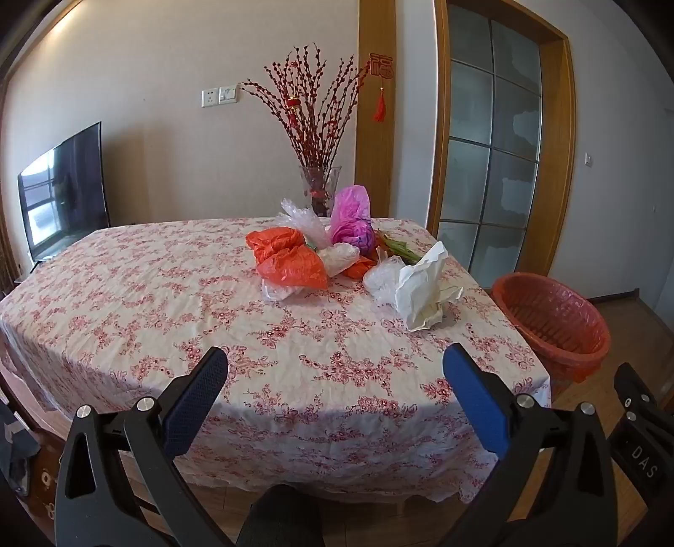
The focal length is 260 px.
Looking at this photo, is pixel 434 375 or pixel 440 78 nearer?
pixel 434 375

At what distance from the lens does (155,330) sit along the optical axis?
0.906 feet

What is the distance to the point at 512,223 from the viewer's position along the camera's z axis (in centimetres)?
152.8

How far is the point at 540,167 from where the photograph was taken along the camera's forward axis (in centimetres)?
128.6

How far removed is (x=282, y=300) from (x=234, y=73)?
3.549ft

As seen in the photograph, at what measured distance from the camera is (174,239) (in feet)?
1.87

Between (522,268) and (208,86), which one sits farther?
(522,268)

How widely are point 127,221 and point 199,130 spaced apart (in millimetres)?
681

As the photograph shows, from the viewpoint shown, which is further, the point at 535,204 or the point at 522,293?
the point at 535,204

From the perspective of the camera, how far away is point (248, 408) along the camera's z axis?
205mm

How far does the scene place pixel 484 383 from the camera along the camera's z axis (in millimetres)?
75

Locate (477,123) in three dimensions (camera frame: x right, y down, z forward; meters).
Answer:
(0.857, -0.908, 1.209)

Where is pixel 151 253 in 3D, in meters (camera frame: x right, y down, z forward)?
(-0.430, -0.048, 0.491)

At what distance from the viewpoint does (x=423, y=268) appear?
0.30 metres

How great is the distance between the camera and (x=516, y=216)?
1.50 meters

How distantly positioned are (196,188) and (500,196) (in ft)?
5.92

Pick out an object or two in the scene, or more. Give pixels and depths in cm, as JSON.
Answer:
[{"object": "crumpled white paper sheet", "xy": [426, 285], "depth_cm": 29.8}, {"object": "red-flowered white tablecloth", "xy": [169, 303], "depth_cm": 33.2}, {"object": "scrunched magenta-pink bag", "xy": [351, 219], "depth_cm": 44.7}]

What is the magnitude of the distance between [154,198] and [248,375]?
4.165ft
